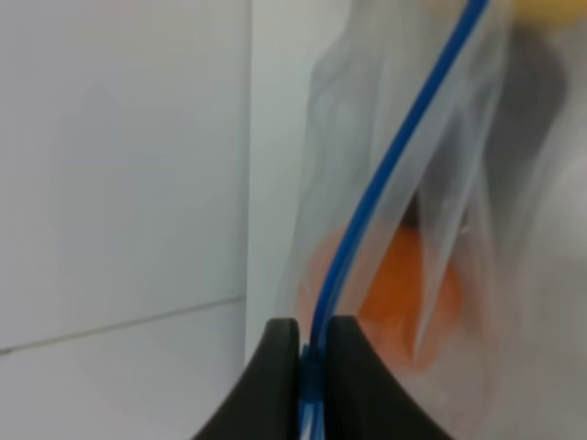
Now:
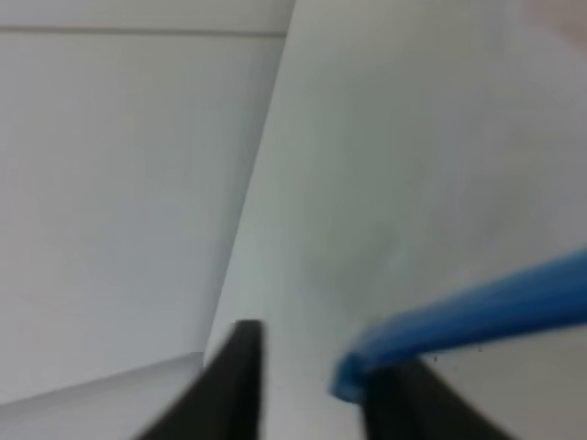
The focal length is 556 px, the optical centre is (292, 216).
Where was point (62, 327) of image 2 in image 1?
out of view
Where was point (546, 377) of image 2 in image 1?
out of view
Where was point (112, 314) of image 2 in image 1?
out of view
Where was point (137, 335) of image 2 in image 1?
out of view
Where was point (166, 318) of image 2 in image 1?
out of view
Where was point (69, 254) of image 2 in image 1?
out of view
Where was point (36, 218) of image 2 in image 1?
out of view
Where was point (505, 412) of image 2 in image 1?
out of view
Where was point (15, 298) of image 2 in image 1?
out of view
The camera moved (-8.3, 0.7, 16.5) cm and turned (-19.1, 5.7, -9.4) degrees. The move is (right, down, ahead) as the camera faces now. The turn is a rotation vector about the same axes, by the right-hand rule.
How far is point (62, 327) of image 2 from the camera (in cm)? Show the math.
Same point in image 1: out of view, so can't triangulate
Depth: about 52.0 cm
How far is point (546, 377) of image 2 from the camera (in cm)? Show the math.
Same point in image 1: out of view, so can't triangulate
Depth: about 26.6 cm
